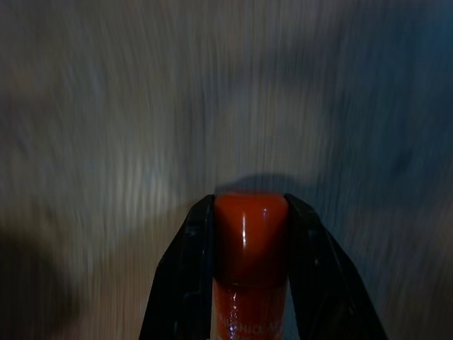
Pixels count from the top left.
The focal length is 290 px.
[request] in the photo, does the orange cap near (250, 219) have to go down or up to get to the orange-red bottle near (250, 272)? Format: JSON
[reply] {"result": "down"}
[request] With the gripper camera view in mind, would the orange cap near (250, 219) be narrower than 0.01 m? Format: JSON
[reply] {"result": false}
